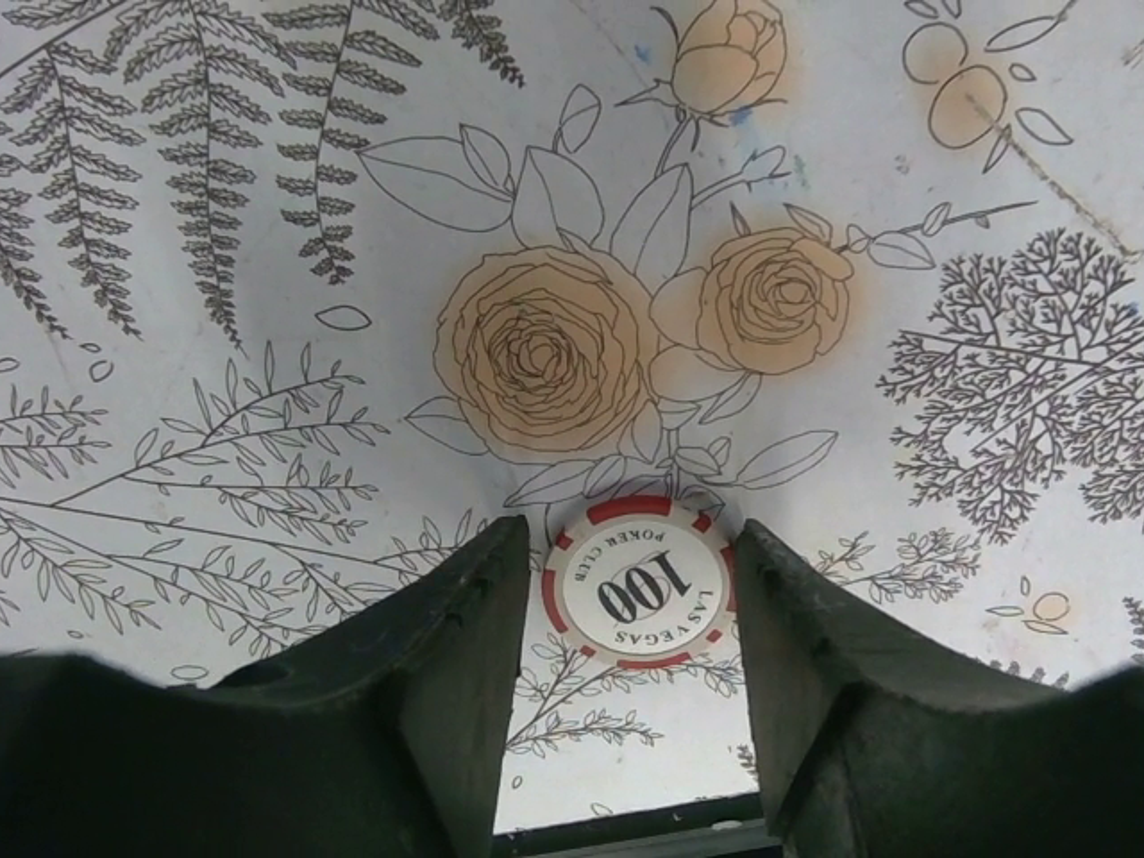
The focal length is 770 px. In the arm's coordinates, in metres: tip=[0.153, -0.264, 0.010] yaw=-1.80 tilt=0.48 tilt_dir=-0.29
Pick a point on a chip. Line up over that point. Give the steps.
Chip: pixel (637, 585)
Going straight down, the gripper lands at: (626, 528)
Offset right in the picture ≈ 0.002 m
Offset up in the picture ≈ -0.013 m
Picture right, in the arm's axes = (cos(yaw), sin(yaw)) = (cos(-1.80), sin(-1.80)) = (-0.227, -0.974)
Picture up, in the arm's axes = (-sin(yaw), cos(yaw)) = (0.974, -0.227)
Move = offset right × picture right + offset up × picture up = 0.002 × (-0.227, -0.974) + (-0.013) × (0.974, -0.227) = (-0.013, 0.001) m
Target = tip + move = (0.153, -0.264) + (-0.013, 0.001) = (0.140, -0.263) m
Distance to move = √((-0.013)² + 0.001²) = 0.013 m
Lined up before moving (within 0.02 m)? 0.013 < 0.02, so yes
